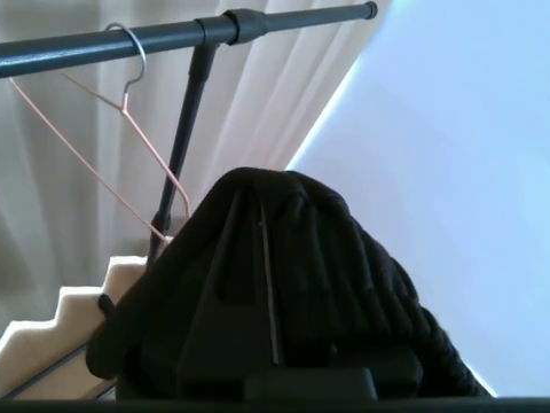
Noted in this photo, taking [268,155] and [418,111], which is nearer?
[418,111]

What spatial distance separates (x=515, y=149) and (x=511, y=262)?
1.302 ft

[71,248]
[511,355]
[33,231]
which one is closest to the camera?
[33,231]

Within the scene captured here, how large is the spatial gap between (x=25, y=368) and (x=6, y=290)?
31.1 centimetres

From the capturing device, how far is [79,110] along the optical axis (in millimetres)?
666

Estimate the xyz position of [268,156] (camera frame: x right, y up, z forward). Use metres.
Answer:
(-0.026, 0.205, 1.543)

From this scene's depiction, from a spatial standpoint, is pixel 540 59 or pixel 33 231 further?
pixel 540 59

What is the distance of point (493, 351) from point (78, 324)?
1.561 metres

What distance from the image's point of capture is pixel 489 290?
4.698ft

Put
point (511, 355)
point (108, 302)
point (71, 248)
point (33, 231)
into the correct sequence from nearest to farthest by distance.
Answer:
point (33, 231) < point (71, 248) < point (108, 302) < point (511, 355)

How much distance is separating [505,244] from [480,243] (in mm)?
78

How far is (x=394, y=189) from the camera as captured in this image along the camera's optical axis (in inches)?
59.52

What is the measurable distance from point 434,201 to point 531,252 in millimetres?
333

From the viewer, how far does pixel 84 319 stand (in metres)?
1.248

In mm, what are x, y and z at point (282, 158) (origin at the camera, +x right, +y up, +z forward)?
(33, 215, 1699)

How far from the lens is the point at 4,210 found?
712 millimetres

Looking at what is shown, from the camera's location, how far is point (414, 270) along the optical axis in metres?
1.595

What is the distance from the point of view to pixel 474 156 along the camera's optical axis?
4.159 ft

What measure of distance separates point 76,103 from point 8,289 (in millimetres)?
626

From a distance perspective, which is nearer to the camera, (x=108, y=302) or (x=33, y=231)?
(x=33, y=231)

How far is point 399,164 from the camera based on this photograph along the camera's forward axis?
57.15 inches

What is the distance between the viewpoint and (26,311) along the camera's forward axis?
43.77 inches

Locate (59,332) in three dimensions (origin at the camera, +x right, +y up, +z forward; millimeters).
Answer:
(-714, -416, 1195)
